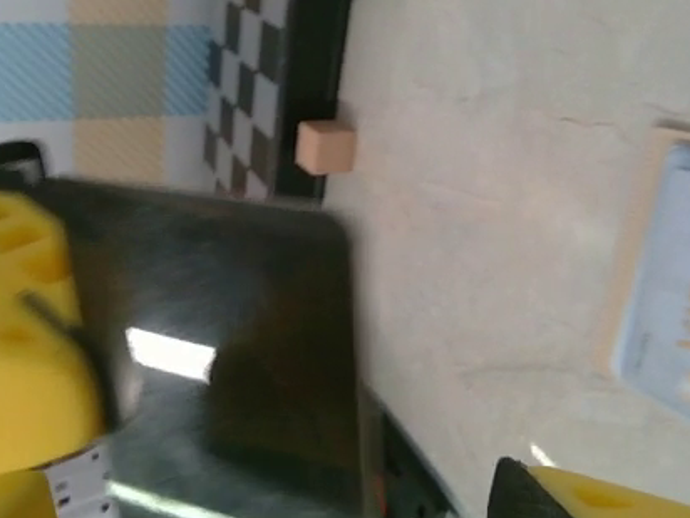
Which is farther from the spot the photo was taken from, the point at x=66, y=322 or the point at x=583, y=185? point at x=583, y=185
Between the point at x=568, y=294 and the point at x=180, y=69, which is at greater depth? point at x=180, y=69
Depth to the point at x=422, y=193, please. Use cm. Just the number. 39.9
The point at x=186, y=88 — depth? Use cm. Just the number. 62.5
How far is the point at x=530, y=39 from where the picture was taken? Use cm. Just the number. 31.2
